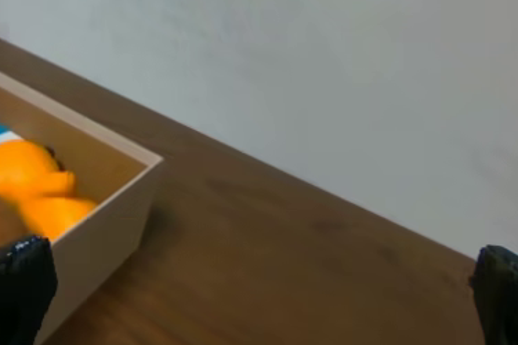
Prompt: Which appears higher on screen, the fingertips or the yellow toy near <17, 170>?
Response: the yellow toy near <17, 170>

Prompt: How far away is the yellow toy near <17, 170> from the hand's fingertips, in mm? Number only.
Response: 314

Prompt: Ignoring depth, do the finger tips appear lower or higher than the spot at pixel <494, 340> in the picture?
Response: higher

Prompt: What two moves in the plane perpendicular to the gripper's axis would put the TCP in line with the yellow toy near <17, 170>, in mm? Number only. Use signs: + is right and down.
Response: [-190, 113]

